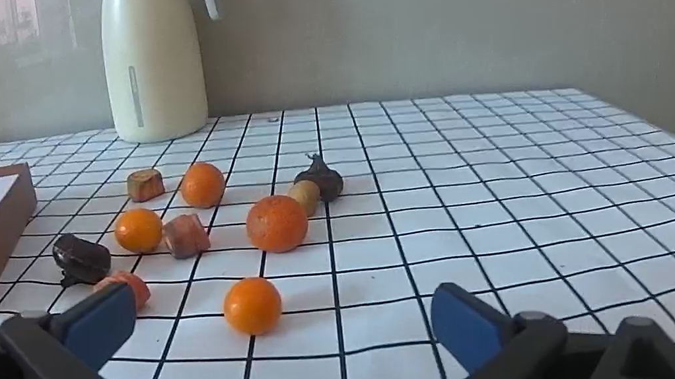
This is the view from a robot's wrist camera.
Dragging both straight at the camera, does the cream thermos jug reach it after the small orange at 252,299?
yes
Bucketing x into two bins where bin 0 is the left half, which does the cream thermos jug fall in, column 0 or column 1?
column 0
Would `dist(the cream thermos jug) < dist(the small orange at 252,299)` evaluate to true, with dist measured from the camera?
no
